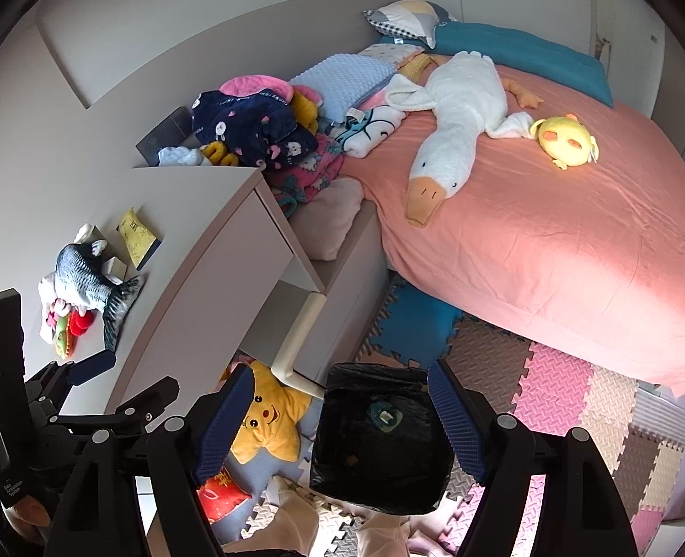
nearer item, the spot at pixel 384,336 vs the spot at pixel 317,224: the spot at pixel 317,224
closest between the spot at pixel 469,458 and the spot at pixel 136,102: the spot at pixel 469,458
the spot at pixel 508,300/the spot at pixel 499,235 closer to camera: the spot at pixel 499,235
